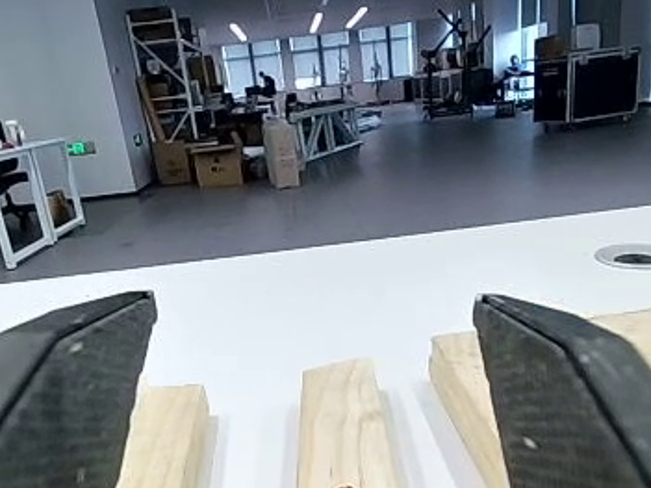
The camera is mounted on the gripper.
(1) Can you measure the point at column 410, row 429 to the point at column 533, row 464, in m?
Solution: 0.18 m
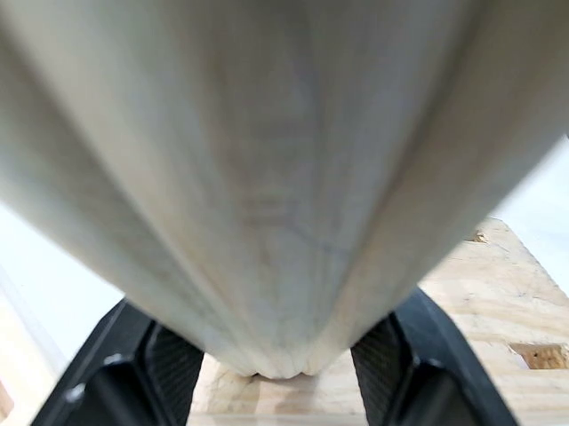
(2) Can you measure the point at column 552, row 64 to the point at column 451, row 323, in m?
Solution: 0.05 m
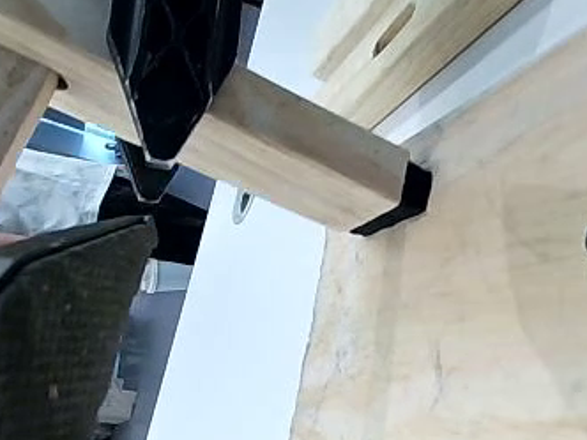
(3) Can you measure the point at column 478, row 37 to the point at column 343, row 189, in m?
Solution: 0.08 m
